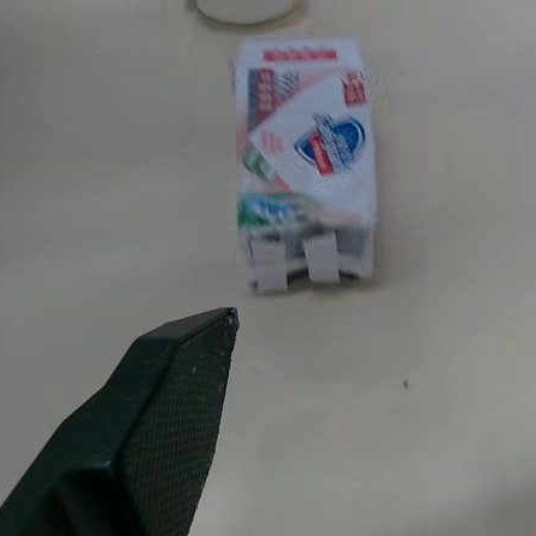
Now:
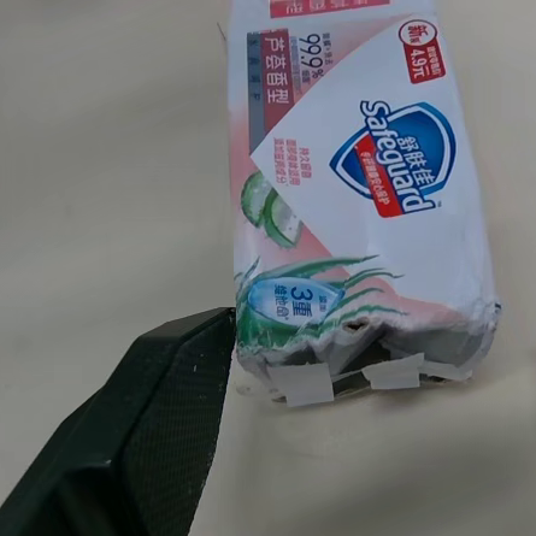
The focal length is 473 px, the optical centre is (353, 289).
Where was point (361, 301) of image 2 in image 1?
[305, 210]
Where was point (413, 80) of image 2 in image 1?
[347, 104]
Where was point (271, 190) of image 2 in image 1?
[259, 155]
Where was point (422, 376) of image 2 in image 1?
[340, 272]
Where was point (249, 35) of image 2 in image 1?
[250, 70]
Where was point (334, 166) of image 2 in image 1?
[296, 147]
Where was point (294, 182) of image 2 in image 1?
[272, 153]
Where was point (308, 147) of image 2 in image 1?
[281, 136]
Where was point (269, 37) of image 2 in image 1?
[261, 72]
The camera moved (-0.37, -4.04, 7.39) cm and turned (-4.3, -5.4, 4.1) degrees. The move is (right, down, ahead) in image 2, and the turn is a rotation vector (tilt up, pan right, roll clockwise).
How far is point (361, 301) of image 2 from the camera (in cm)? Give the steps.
In image 1: (305, 210)
Lens distortion: small
Without the rotation = (305, 210) rotated by (4.3, 5.4, -4.1) degrees = (342, 176)
Shift in y = 176 - 301 = -125 px
Pixels from centre = 176 - 289 = -113 px
Depth = (focal length * move down - pixels from centre * move ahead) / shift = (473 * (-4.04) - (-113) * 7.39) / (-125) = (-1910.92 - (-835.07)) / (-125) = -1075.85 / (-125) = 8.6 cm
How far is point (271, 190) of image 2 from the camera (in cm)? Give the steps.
In image 1: (259, 155)
Lens distortion: small
Without the rotation = (259, 155) rotated by (4.3, 5.4, -4.1) degrees = (292, 124)
Shift in y = 124 - 190 = -66 px
Pixels from centre = 124 - 289 = -165 px
Depth = (focal length * move down - pixels from centre * move ahead) / shift = (473 * (-4.04) - (-165) * 7.39) / (-66) = (-1910.92 - (-1219.35)) / (-66) = -691.57 / (-66) = 10.5 cm
